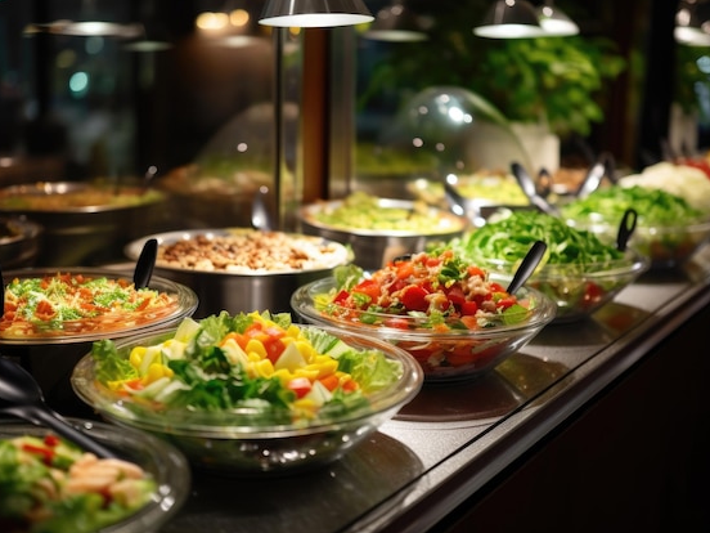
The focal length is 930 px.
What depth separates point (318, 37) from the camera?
294 cm

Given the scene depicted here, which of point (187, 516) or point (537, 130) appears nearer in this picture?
point (187, 516)

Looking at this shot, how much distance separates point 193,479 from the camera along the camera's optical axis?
1242mm

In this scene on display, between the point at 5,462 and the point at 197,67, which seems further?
the point at 197,67

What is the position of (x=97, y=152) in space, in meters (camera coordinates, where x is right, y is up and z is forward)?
(-0.63, 0.28, 2.28)

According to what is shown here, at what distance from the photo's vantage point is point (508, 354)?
1.70 m

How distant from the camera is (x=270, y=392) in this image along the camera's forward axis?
1.21 m

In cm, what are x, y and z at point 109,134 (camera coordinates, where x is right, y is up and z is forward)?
(-61, 33, 231)

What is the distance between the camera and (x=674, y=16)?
15.9ft

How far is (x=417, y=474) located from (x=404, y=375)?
15 cm

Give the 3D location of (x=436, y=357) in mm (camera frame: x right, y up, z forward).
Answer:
(141, -157, 1617)

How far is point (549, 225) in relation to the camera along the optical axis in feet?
7.39

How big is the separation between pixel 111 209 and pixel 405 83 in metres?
1.52

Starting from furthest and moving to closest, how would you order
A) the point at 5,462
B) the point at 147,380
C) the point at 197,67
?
the point at 197,67 > the point at 147,380 > the point at 5,462

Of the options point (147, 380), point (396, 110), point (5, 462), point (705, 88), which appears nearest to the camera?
point (5, 462)

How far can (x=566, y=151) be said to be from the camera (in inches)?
160

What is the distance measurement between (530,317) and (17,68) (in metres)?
1.22

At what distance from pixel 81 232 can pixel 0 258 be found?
285 millimetres

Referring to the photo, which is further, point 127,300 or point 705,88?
point 705,88

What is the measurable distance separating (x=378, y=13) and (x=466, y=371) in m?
1.92

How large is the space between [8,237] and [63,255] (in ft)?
0.69

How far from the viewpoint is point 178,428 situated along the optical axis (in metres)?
1.15

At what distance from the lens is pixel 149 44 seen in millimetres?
2353
